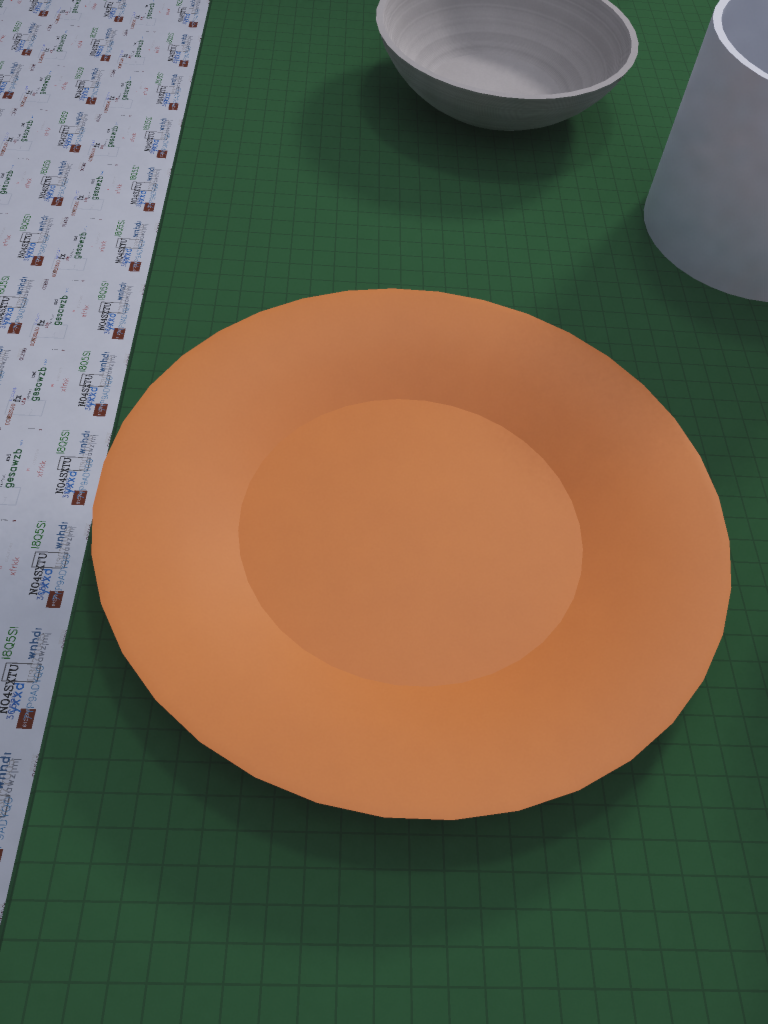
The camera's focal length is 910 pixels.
Prompt: Looking at this photo, is the bowl at (508, 56) or the plate at (411, 554) farther from where the picture was taken?
Response: the bowl

Prompt: quick q: the point at (21, 1007) under 0.3 m from the cam? Yes or no?
Response: yes

Prompt: What's the depth of the point at (542, 391) in this frame? I need it in m. Roughly is fine.
Response: 0.31 m

Prompt: Find the depth of the point at (123, 611). I need it in m. Roughly is fine.
Response: 0.24 m

Prompt: distance camera the point at (553, 424)
I need it in m. Roughly is fine.
Response: 0.30 m

Prompt: If I drew a straight line from the bowl at (508, 56) to the point at (21, 1007), how long would it be? I need it in m. Roughly is fine.
Response: 0.44 m

Prompt: What distance is the point at (267, 365) from the camera at? I need it in m. Roughly is fine.
Response: 0.30 m

Prompt: Length of the straight line joining the plate at (411, 554) and the point at (553, 424)? I need it in m. Roughly is fine.
Response: 0.07 m

